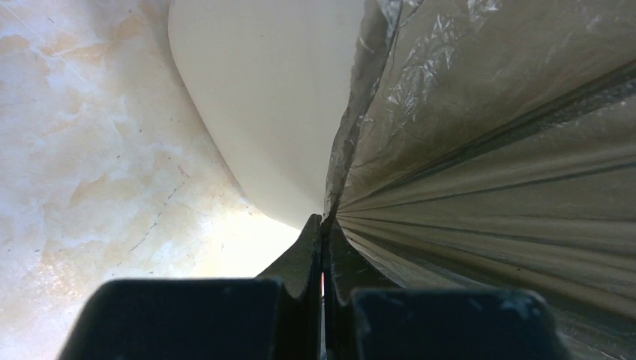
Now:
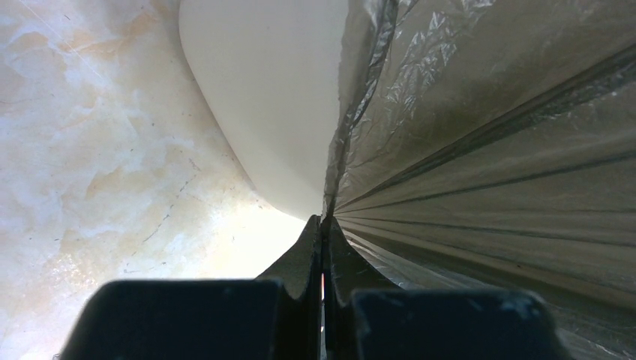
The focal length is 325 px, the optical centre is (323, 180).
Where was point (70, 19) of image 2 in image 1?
[53, 22]
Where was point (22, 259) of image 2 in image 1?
out of view
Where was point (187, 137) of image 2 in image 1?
[176, 143]
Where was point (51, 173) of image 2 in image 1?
[32, 181]
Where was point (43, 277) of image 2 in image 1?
[22, 290]
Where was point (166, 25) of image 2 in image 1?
[154, 29]
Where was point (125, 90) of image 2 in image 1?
[112, 95]
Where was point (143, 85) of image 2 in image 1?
[130, 90]
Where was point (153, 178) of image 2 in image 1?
[140, 185]
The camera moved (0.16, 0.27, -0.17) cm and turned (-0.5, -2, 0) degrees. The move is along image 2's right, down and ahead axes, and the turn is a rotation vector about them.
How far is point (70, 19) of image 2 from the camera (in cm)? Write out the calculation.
Match in image 1: (53, 22)
Lens distortion: small
Without the rotation = (53, 22) rotated by (0.5, 2, 0) degrees = (71, 23)
Parallax in y = 23 - 19 = 4 px, too small to triangulate
Depth by eye ~ 15.2 cm
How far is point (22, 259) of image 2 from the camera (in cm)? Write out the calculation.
Match in image 1: out of view, so can't triangulate
Depth by eye ~ 15.1 cm
